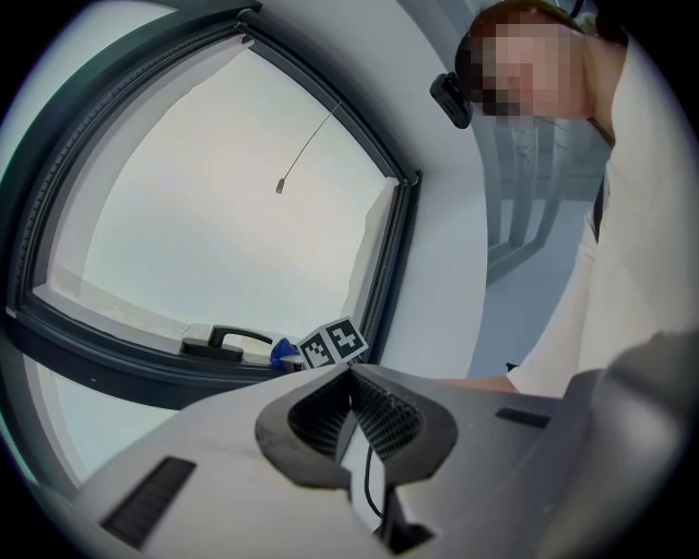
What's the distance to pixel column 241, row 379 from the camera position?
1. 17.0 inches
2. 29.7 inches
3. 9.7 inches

3

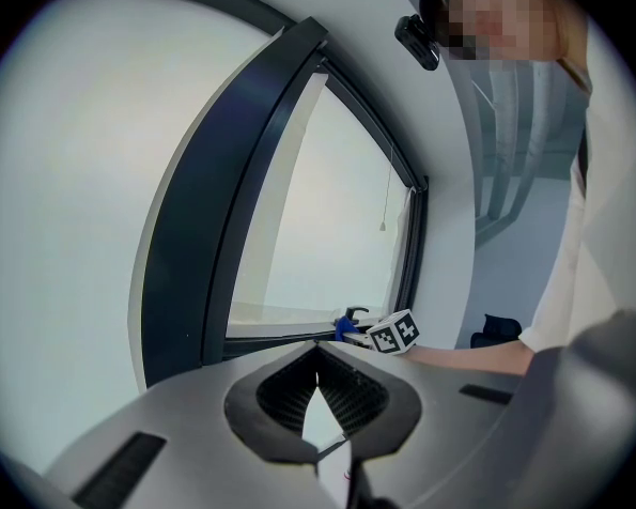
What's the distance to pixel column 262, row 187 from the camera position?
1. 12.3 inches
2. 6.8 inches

1

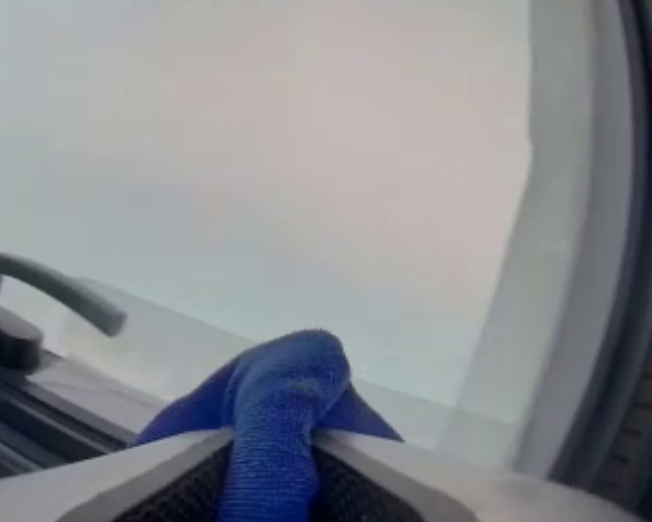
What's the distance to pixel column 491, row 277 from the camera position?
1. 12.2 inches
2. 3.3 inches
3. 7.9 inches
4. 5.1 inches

3

